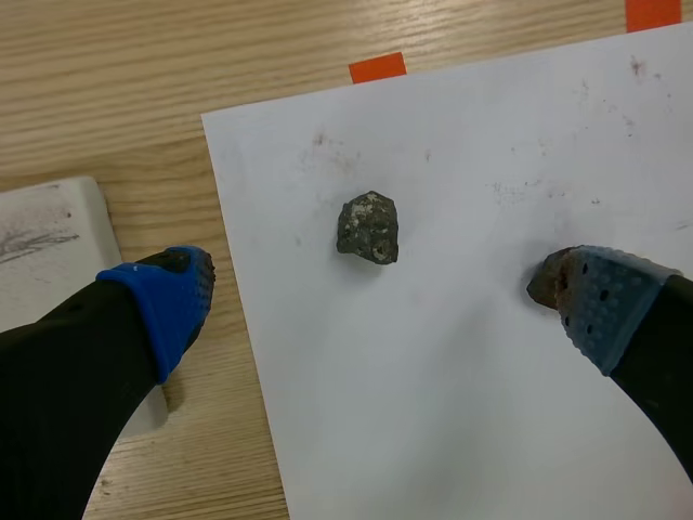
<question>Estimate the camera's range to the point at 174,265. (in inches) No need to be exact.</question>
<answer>Its depth is about 4 in.</answer>
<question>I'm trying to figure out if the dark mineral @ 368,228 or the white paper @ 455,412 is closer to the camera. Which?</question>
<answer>The dark mineral, it seems.</answer>
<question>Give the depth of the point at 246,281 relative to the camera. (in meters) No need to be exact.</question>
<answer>I'd say 0.17 m.</answer>
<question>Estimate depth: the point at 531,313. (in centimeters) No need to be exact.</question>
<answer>Roughly 17 cm.</answer>
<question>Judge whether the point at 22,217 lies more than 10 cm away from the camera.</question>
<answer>Yes</answer>
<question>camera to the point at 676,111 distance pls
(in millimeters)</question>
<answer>159 mm, roughly.</answer>
